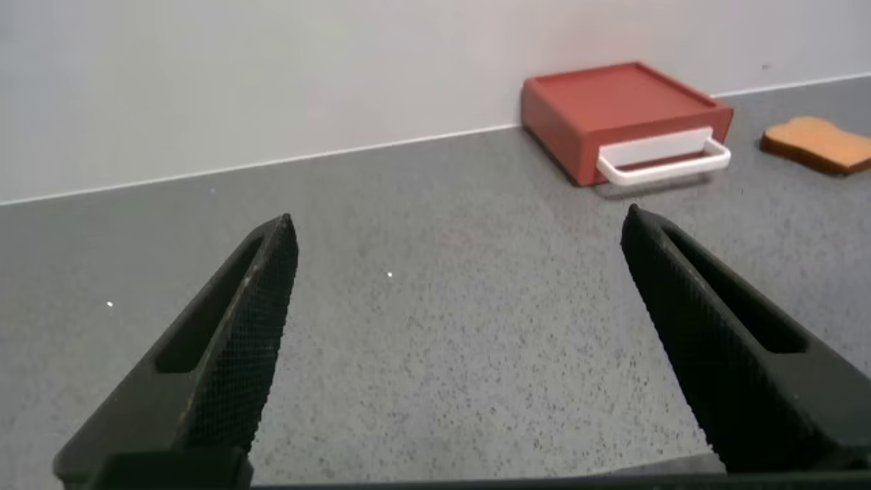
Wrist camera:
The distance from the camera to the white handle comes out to 545mm.
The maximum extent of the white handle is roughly 156mm.
